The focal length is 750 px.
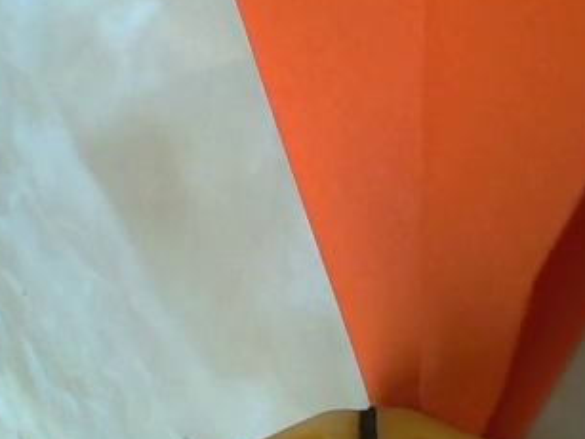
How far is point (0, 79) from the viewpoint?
14.1 cm

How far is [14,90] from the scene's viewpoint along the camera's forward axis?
0.138 meters

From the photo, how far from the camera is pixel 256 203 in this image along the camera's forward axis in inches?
4.01

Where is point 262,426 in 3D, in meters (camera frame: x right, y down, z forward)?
(-0.004, 0.030, 0.113)

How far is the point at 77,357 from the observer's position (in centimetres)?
14.6

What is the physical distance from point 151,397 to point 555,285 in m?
0.080

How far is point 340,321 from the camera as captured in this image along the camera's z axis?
9.7cm

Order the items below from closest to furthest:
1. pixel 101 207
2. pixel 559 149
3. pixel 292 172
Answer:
1. pixel 559 149
2. pixel 292 172
3. pixel 101 207

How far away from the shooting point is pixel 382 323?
0.090 metres

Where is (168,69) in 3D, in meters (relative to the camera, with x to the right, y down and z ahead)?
(-0.017, -0.021, 0.107)

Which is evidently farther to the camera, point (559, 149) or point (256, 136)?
point (256, 136)

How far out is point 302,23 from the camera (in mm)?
87

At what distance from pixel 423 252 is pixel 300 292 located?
0.023m

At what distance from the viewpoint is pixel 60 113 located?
0.425 ft

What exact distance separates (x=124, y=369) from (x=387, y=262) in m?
0.066

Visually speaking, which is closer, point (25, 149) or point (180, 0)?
point (180, 0)

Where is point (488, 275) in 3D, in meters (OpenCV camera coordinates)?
(0.021, 0.006, 0.078)

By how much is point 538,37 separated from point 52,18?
86 mm

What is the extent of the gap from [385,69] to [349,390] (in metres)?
0.043

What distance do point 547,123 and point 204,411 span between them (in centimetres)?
7.6

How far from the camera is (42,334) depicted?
0.153 meters

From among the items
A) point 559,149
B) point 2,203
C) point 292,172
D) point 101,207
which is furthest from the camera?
point 2,203

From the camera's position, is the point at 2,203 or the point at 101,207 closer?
the point at 101,207
